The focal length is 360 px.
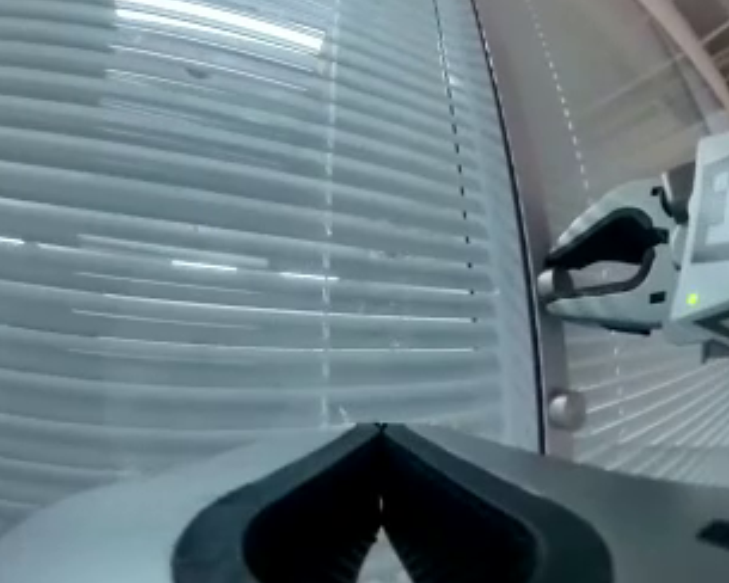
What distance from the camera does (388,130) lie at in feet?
0.885

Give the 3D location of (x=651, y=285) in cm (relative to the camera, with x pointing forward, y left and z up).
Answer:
(17.8, -16.7, -0.1)

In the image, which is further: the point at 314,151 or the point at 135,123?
the point at 314,151

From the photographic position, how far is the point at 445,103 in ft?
0.995

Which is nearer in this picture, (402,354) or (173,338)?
(173,338)

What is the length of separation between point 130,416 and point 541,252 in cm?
30.9

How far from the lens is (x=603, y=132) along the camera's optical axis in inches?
18.25

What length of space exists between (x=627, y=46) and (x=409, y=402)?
3.399 ft

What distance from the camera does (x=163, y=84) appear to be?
197 millimetres

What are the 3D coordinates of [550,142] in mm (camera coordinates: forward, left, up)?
(379, -225, 175)

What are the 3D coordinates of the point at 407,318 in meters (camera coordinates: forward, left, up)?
(0.252, -0.030, -0.020)

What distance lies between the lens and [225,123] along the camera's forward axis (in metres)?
0.214

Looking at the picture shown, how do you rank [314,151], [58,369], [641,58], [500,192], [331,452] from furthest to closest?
[641,58], [500,192], [314,151], [58,369], [331,452]

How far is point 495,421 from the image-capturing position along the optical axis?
26.7 centimetres

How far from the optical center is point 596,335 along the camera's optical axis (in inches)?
13.72

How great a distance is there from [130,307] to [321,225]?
125 millimetres

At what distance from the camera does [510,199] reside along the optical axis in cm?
29.2

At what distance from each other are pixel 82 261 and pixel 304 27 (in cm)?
24.5

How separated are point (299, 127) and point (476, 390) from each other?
0.234 meters

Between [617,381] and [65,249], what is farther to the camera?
[617,381]

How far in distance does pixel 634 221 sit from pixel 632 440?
0.304 meters

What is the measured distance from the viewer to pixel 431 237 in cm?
27.1

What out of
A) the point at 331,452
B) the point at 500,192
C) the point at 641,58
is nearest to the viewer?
the point at 331,452
